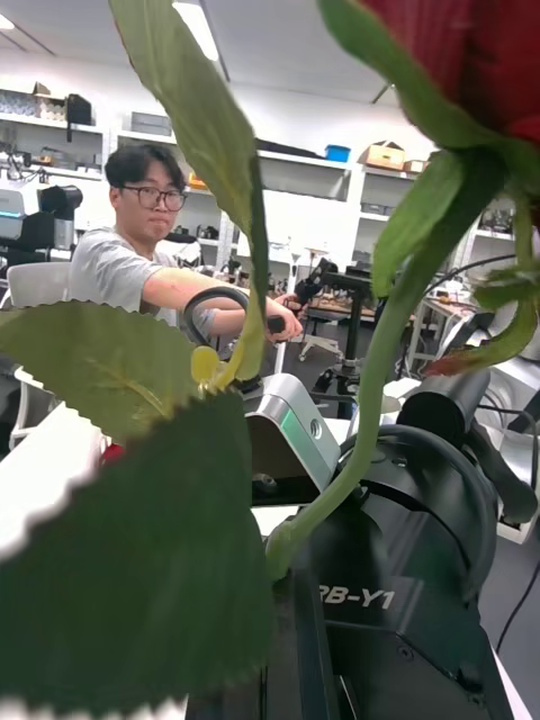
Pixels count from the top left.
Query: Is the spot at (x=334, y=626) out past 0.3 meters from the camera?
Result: no
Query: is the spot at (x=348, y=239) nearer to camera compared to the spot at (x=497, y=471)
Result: no
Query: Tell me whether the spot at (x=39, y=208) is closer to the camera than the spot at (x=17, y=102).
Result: yes
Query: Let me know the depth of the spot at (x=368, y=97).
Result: The spot at (x=368, y=97) sits about 5.01 meters away.
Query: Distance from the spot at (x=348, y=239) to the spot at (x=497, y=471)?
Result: Somewhere around 3.05 meters.
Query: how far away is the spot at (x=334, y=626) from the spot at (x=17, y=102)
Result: Roughly 6.74 meters in a straight line.
